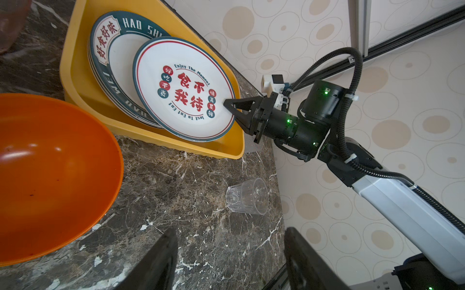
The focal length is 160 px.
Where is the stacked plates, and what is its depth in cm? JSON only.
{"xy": [111, 57], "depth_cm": 24.9}
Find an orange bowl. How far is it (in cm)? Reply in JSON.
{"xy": [50, 170], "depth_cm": 16.0}
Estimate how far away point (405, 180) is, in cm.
25.6
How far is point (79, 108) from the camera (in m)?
0.141
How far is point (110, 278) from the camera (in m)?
0.215
